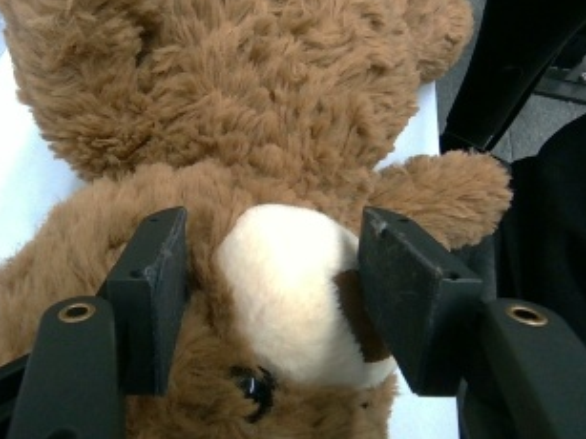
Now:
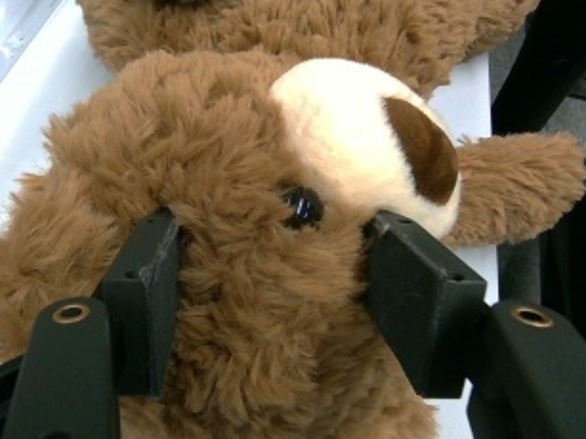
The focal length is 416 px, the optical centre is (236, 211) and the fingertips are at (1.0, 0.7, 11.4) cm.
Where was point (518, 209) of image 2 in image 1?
[458, 236]
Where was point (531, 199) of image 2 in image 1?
[468, 226]
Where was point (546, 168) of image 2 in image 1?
[477, 200]
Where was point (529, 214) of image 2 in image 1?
[468, 237]
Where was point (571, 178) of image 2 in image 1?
[499, 201]
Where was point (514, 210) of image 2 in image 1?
[455, 238]
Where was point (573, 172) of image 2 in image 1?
[500, 196]
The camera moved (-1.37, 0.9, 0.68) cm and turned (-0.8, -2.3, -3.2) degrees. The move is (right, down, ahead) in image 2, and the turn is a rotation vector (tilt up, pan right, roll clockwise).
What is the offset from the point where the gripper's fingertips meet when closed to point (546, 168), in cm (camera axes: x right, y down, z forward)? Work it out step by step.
Match in image 1: (477, 200)
Lens distortion: small
Without the rotation = (477, 200) rotated by (0.8, 2.3, 3.2) degrees = (500, 208)
Parallax in x = 500 − 546 = -46 px
Pixels from centre = 500 − 236 = 264 px
Depth = (focal length × move right − pixels from centre × move ahead) ÷ parallax = (416 × (-1.37) − 264 × 0.68) ÷ (-46) = (-569.92 − 179.52) ÷ (-46) = -749.44 ÷ (-46) = 16.3 cm
Right of the camera ≈ 12.3 cm
Down from the camera ≈ -1.7 cm
From the fingertips = (right, down, depth) − fingertips = (12.3, -1.7, 16.3) − (1.0, 0.7, 11.4) = (11.3, -2.4, 4.9) cm
Between the fingers? no
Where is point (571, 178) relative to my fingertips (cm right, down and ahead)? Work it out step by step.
Match in image 1: (499, 201)
Lens distortion: small
Without the rotation = (499, 201) rotated by (0.8, 2.3, 3.2) degrees = (523, 210)
Parallax in x = 523 − 571 = -48 px
Pixels from centre = 523 − 236 = 287 px
Depth = (focal length × move right − pixels from centre × move ahead) ÷ parallax = (416 × (-1.37) − 287 × 0.68) ÷ (-48) = (-569.92 − 195.16) ÷ (-48) = -765.08 ÷ (-48) = 15.9 cm
Right of the camera ≈ 13.0 cm
Down from the camera ≈ -1.3 cm
From the fingertips = (right, down, depth) − fingertips = (13.0, -1.3, 15.9) − (1.0, 0.7, 11.4) = (12.0, -2.0, 4.5) cm
Between the fingers? no
